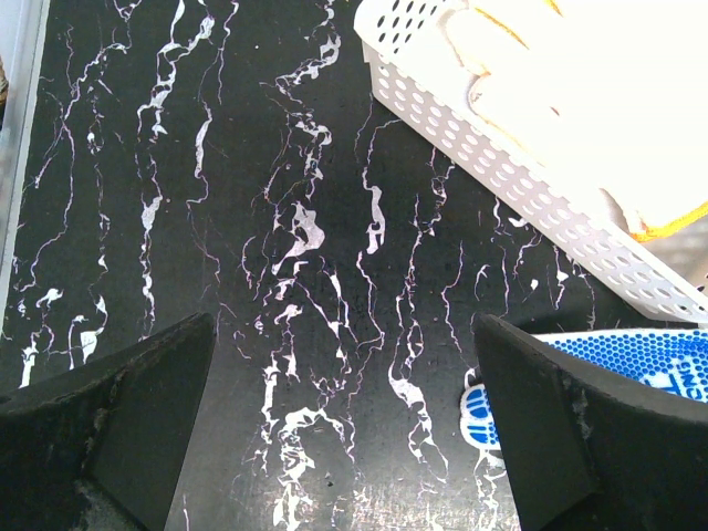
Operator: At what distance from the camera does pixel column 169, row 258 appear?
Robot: 337mm.
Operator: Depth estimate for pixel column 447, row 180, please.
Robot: 330mm.
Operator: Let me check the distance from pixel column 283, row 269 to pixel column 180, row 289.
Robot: 81mm.
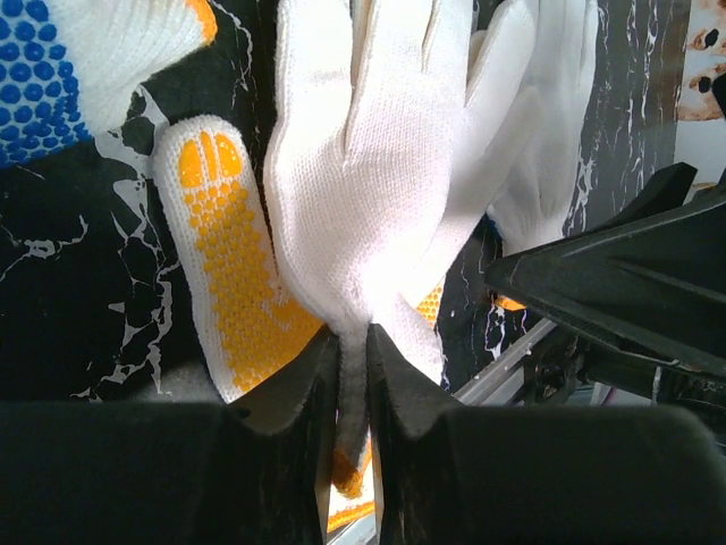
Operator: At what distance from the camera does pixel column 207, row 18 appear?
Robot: 122mm.
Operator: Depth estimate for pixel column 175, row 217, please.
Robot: 134mm.
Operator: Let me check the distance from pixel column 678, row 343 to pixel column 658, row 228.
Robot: 42mm.
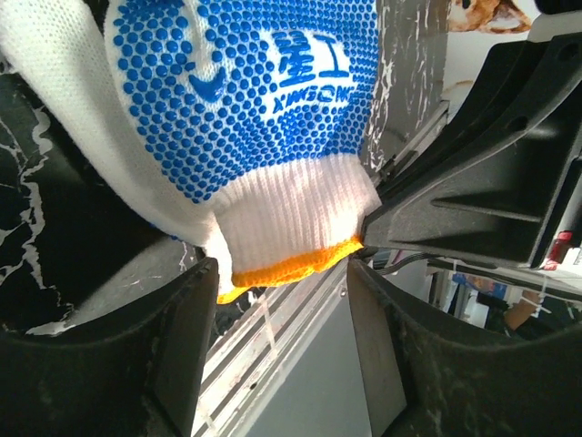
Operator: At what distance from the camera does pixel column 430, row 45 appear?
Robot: 447mm.
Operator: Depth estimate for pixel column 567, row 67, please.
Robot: 141mm.
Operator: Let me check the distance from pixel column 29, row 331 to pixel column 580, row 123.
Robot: 224mm.
